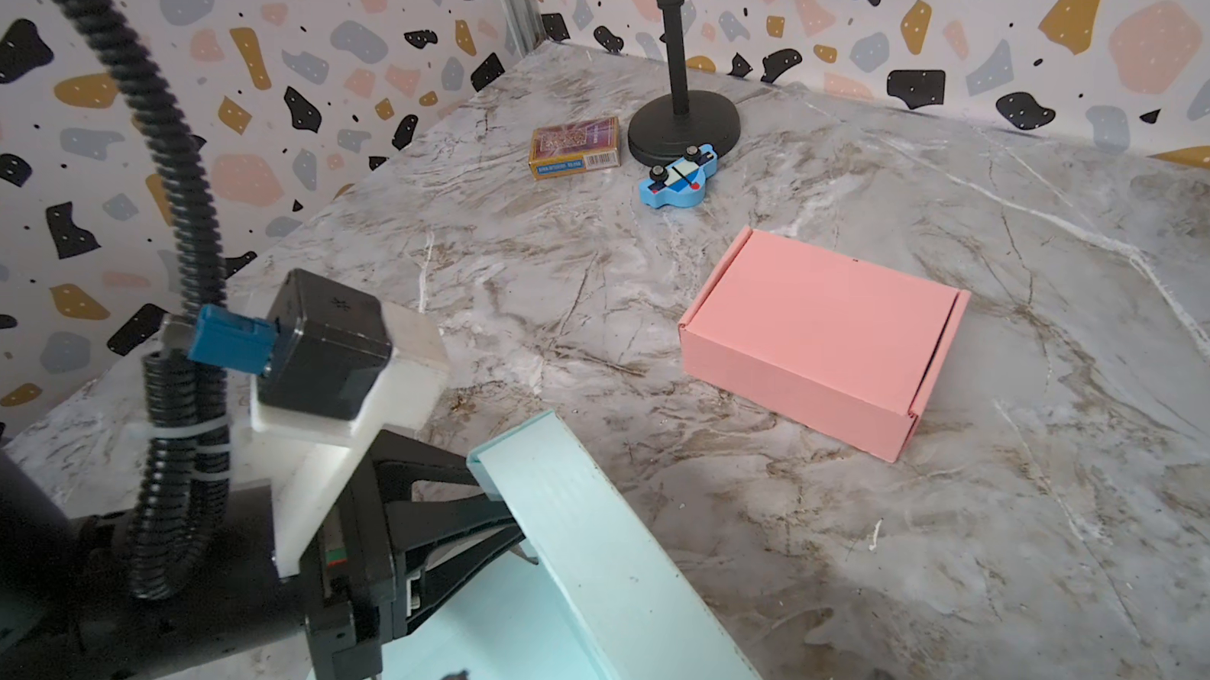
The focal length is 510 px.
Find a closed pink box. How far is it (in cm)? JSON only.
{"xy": [816, 343], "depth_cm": 31.1}
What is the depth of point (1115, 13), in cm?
40.4
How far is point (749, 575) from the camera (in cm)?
28.4
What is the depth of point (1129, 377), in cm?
31.7
